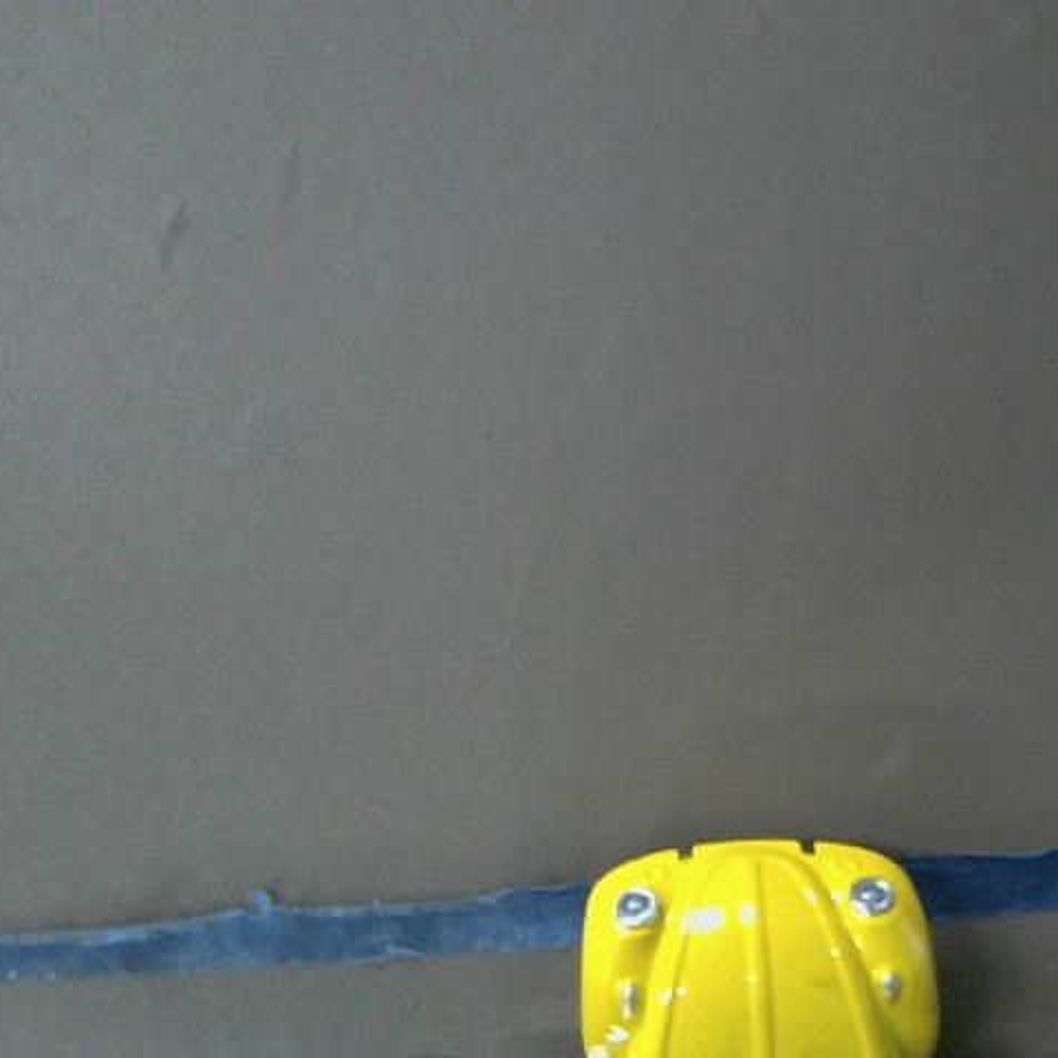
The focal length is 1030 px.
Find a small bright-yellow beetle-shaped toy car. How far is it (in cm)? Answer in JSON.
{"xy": [748, 948], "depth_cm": 13.3}
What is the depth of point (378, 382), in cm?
15.4
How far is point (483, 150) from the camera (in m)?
0.153
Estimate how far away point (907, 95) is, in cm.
15.1
